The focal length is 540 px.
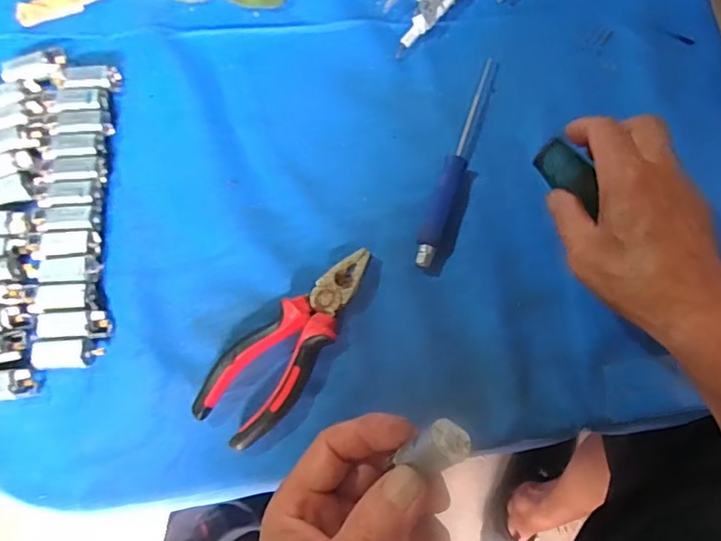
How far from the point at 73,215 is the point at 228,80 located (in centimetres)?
15.8

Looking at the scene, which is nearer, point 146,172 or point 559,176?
point 559,176

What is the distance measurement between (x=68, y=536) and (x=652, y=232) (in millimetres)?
1251

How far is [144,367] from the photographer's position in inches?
15.80

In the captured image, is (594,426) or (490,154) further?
(490,154)

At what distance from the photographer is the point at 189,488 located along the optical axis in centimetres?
37.7

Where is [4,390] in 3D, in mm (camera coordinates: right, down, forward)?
(-234, 84, 402)

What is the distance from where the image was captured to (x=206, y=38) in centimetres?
50.1

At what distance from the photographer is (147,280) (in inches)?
16.76

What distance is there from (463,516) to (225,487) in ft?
2.099

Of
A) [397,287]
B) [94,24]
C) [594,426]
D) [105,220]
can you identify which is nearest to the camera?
[594,426]

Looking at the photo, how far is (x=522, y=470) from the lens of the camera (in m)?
0.838

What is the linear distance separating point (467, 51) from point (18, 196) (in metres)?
0.362

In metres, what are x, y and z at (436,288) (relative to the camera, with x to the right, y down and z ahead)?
(0.057, 0.014, 0.391)

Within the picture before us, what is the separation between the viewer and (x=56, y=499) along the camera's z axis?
0.379 meters

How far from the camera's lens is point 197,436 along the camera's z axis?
15.05 inches

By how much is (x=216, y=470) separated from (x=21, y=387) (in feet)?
0.464

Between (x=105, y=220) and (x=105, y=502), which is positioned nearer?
(x=105, y=502)

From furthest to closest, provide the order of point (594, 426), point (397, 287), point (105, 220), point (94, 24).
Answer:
1. point (94, 24)
2. point (105, 220)
3. point (397, 287)
4. point (594, 426)

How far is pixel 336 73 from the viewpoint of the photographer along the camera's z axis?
0.473 m

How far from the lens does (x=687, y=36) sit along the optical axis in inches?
17.29

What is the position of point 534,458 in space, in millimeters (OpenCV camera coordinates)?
(287, 310, 833)

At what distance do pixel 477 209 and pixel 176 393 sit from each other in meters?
0.252
